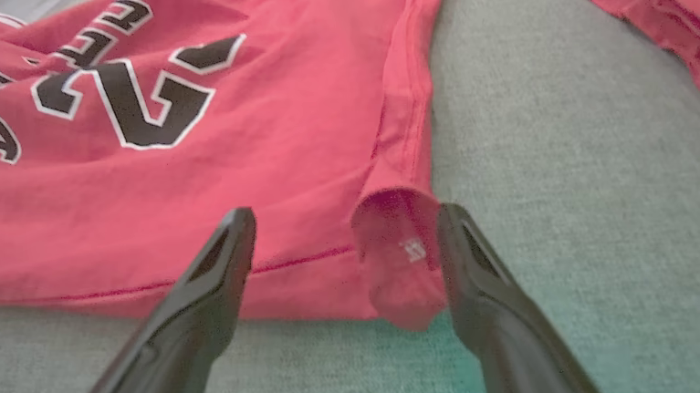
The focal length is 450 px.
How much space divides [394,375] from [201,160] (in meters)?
0.118

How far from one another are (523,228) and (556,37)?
123mm

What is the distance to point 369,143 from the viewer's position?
0.177 m

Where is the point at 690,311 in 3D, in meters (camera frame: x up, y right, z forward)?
(-0.033, 0.098, 0.131)

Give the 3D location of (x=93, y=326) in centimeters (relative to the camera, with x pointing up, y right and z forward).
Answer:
(-4.6, -9.1, 15.8)

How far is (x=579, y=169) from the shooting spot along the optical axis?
16.7 cm

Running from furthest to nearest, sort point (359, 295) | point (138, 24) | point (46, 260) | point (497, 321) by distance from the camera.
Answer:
point (138, 24)
point (46, 260)
point (359, 295)
point (497, 321)

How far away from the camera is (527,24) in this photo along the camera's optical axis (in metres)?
0.238

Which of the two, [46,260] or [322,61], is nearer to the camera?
[46,260]

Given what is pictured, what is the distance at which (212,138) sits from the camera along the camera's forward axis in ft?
0.645

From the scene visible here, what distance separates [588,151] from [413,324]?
3.85 inches

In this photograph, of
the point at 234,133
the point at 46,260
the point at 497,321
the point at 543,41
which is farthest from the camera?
the point at 543,41

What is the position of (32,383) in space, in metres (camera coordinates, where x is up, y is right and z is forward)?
(-0.064, -0.108, 0.149)

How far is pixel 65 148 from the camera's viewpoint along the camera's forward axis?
0.684ft

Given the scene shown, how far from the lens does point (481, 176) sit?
0.172m

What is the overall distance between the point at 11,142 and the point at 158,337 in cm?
20.2

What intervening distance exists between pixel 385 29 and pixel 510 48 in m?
0.063

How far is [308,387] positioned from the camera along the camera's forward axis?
0.136 meters

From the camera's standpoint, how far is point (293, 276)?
141mm

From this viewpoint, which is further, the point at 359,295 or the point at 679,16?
the point at 679,16

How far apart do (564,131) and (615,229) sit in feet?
0.157

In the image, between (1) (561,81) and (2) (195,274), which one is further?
(1) (561,81)

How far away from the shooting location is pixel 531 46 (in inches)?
8.81
